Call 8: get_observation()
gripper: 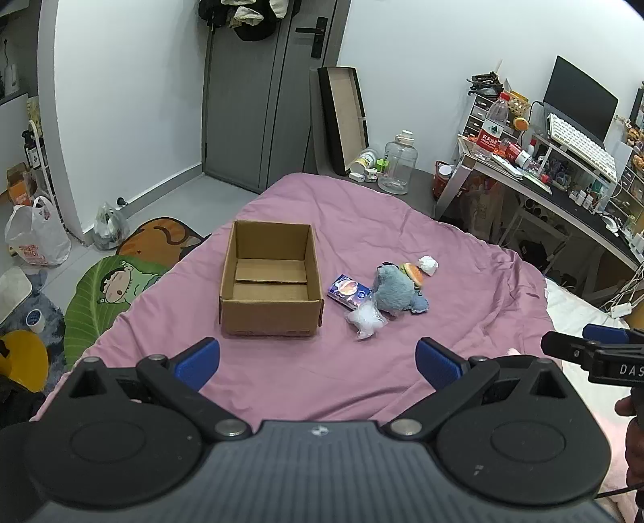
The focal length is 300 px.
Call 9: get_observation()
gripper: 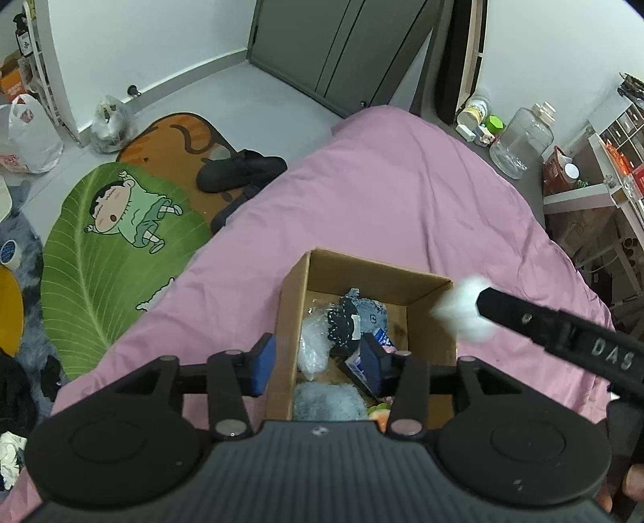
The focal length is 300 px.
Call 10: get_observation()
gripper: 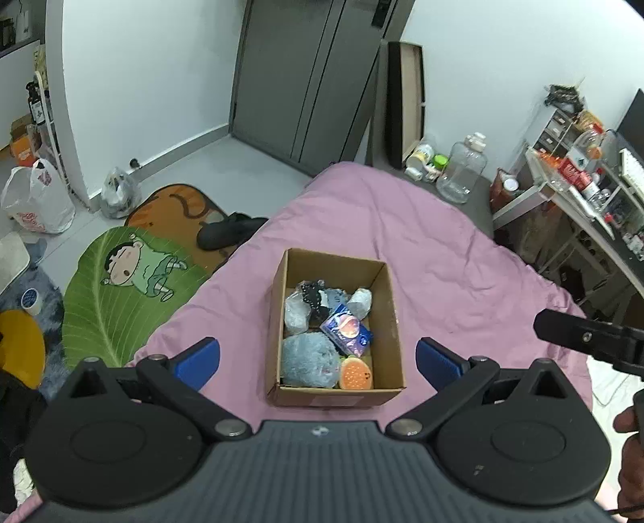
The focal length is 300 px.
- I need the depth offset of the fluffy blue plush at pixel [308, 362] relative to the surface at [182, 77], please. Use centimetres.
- Around -71.7 centimeters.
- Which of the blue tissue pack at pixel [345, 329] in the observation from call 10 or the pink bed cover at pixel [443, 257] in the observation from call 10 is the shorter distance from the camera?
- The blue tissue pack.
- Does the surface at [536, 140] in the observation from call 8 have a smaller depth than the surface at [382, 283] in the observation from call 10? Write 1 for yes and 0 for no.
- 0
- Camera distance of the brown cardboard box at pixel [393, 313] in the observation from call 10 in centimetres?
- Around 40.1 centimeters.
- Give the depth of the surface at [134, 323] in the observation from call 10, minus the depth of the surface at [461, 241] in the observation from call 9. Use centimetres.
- 37.2 centimeters.
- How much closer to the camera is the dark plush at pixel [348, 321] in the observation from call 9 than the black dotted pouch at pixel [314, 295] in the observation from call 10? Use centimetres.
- 14.3 centimeters.
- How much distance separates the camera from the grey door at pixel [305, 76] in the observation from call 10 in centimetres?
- Around 118.5 centimeters.
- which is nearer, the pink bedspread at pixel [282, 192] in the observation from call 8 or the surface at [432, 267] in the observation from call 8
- The surface at [432, 267] in the observation from call 8.
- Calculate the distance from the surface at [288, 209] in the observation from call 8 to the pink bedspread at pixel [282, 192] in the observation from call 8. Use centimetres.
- Around 9.4 centimeters.
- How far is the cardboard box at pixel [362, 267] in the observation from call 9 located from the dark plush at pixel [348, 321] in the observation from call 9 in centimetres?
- Around 5.4 centimeters.
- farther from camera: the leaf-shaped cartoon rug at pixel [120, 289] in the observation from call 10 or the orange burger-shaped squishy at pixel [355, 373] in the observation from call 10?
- The leaf-shaped cartoon rug.
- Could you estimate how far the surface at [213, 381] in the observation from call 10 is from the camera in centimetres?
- Around 36.9 centimeters.
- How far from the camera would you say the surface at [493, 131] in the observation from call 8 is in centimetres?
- Around 69.2 centimeters.
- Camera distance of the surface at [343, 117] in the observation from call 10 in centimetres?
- Around 123.6 centimeters.
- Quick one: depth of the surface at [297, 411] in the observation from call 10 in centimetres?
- Around 37.5 centimeters.
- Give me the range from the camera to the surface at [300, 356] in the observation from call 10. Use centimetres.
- Around 33.9 centimeters.
